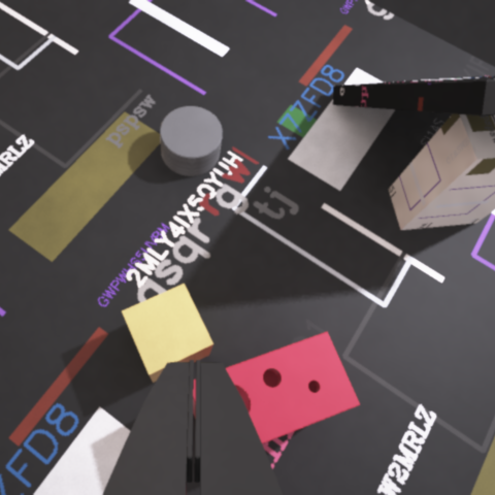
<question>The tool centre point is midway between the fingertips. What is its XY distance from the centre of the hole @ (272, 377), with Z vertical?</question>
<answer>4.5 cm</answer>
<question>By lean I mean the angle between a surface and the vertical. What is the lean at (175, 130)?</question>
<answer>90 degrees</answer>
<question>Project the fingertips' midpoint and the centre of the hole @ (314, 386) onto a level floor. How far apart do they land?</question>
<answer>6.6 cm</answer>
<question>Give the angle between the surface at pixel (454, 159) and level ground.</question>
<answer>90 degrees</answer>
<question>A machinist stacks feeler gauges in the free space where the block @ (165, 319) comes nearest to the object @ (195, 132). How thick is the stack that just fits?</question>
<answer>9.8 cm</answer>
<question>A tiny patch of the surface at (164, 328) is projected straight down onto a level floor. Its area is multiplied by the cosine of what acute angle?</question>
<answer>0 degrees</answer>
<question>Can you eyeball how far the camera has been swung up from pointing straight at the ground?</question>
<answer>24 degrees</answer>
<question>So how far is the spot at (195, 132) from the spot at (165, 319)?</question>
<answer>14.3 cm</answer>
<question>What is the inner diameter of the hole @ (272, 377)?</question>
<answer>1.0 cm</answer>
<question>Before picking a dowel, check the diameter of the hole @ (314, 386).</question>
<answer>0.6 cm</answer>
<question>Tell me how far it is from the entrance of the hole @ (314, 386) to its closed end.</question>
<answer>0.7 cm</answer>
